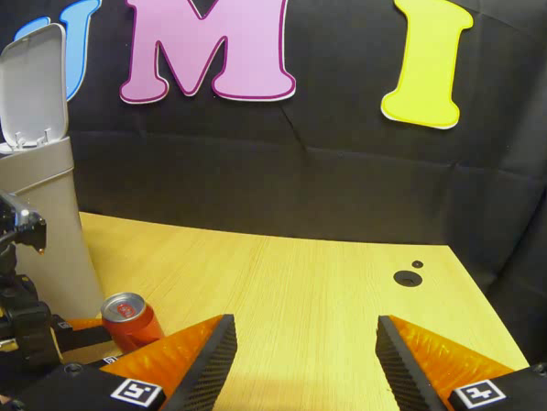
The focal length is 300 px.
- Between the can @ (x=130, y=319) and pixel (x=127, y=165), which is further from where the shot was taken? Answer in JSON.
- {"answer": "pixel (x=127, y=165)"}
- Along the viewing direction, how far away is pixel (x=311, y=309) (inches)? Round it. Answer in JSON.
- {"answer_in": 16}
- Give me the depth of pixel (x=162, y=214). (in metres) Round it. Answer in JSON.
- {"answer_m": 0.64}
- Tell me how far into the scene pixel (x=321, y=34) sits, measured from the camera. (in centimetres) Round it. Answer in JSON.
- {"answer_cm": 41}
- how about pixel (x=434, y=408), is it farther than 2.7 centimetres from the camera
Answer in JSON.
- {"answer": true}
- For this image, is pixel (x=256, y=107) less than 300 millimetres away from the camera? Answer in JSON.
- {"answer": false}
